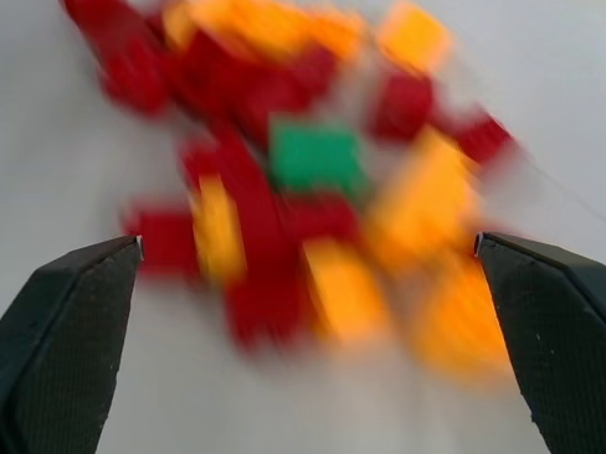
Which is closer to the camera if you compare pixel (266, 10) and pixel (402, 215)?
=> pixel (402, 215)
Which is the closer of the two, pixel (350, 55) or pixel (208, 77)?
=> pixel (208, 77)
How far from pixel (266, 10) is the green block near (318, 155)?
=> around 4.1 in
